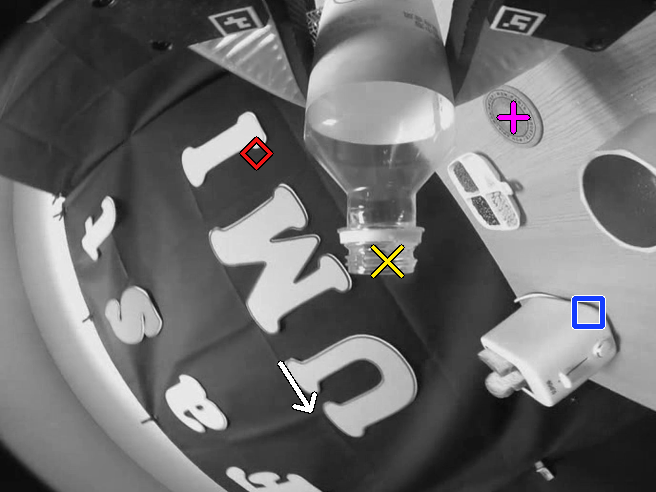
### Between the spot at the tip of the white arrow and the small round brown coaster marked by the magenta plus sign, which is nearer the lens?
the small round brown coaster marked by the magenta plus sign

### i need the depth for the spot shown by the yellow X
10.6 centimeters

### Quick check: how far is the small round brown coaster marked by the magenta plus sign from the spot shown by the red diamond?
70.6 centimeters

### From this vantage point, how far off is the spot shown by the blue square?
33.3 centimeters

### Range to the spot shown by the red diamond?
82.7 centimeters

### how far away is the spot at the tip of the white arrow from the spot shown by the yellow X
84.2 centimeters

